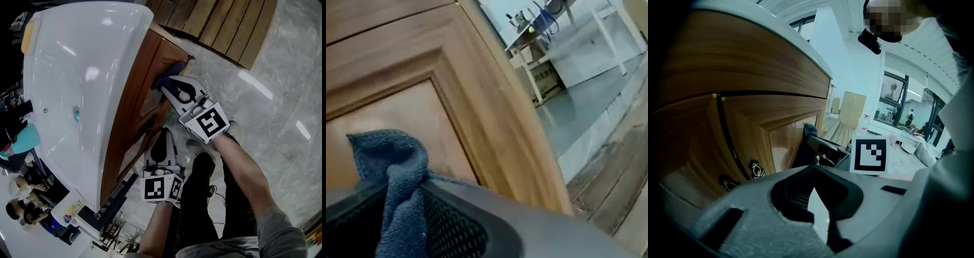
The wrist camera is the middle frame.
From the lens, the dark blue cloth seen at (399, 200) is about 3.5 inches away.
The camera sees the spot at pixel (513, 35) at a depth of 73.9 inches.
The spot at pixel (560, 78) has a depth from the camera of 90.6 inches.
Depth-wise, of the spot at pixel (432, 23) and the spot at pixel (369, 64), the nearer is the spot at pixel (369, 64).
As the crow flies, the dark blue cloth seen at (399, 200) to the spot at pixel (464, 133) is 2.3 inches.
